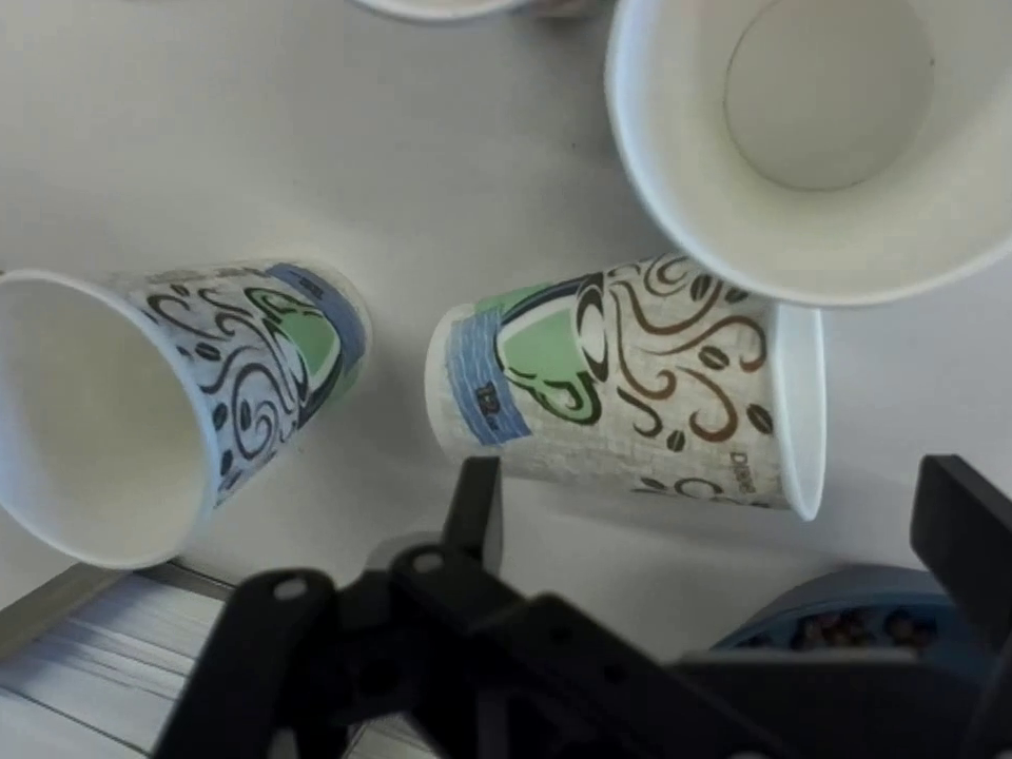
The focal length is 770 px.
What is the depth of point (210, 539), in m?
0.378
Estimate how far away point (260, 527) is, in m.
0.368
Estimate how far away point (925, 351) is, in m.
0.263
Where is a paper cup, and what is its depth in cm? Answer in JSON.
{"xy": [138, 383], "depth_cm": 27.2}
